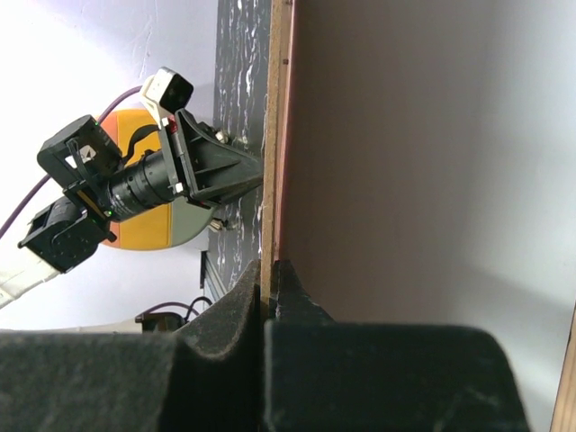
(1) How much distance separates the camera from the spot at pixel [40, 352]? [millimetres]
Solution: 32 mm
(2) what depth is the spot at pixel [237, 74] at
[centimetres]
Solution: 61.2 cm
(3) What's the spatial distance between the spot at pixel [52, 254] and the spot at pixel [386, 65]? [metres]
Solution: 0.398 m
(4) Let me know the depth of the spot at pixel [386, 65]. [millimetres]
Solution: 244 mm
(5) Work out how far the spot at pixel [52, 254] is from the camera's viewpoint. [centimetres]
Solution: 43.2 cm
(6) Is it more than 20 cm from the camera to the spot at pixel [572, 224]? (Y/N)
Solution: N
